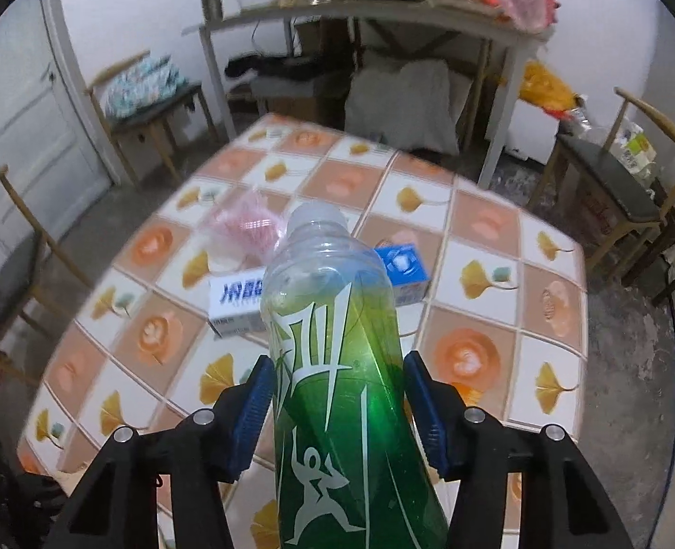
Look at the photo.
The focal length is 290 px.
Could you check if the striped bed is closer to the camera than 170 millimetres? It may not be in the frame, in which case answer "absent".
absent
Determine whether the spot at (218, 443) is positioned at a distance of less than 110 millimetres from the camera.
yes
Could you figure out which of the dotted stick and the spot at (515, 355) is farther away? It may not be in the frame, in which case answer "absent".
absent
